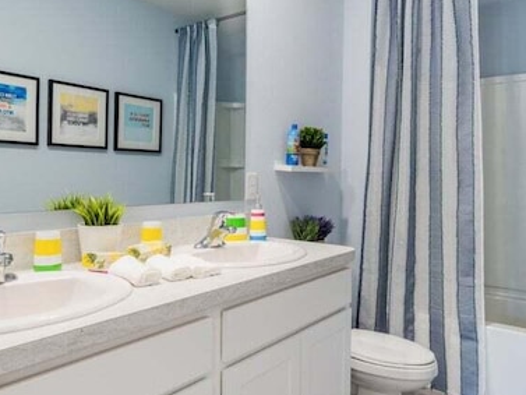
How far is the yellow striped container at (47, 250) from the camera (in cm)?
118.8
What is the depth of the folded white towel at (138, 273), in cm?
110.5
